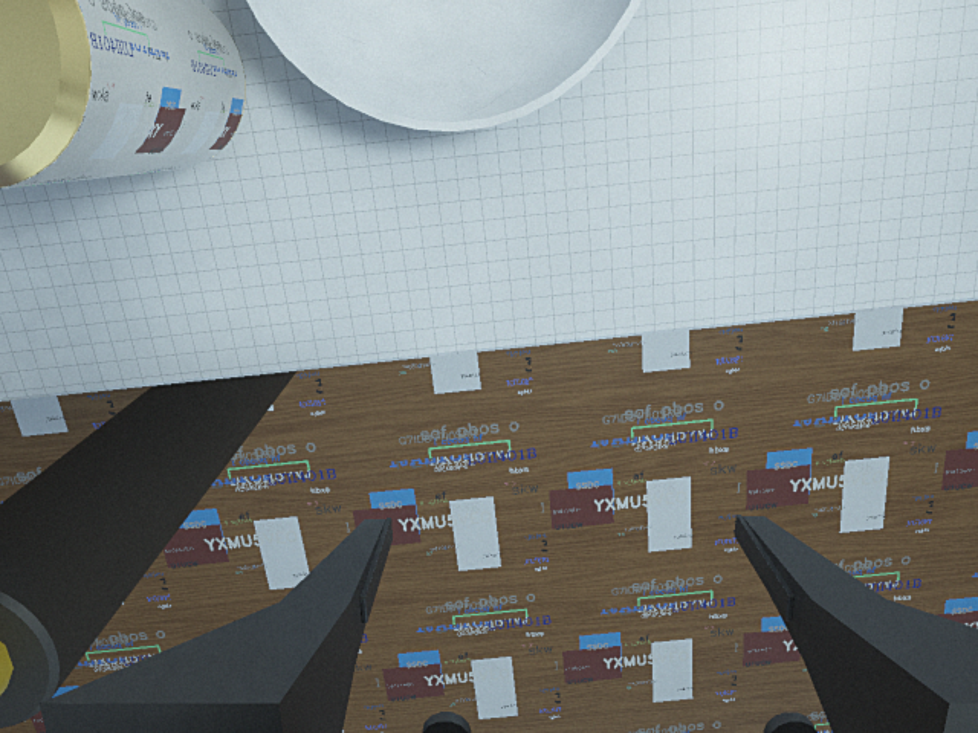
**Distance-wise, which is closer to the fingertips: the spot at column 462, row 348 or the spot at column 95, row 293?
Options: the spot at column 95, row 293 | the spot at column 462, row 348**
the spot at column 462, row 348

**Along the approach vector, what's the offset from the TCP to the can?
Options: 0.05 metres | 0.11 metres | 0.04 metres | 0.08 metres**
0.05 metres

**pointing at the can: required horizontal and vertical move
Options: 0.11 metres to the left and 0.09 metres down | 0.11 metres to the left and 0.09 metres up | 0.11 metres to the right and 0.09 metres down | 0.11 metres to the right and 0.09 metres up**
0.11 metres to the left and 0.09 metres up

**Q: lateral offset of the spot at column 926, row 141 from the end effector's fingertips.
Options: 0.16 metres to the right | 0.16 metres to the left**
0.16 metres to the right

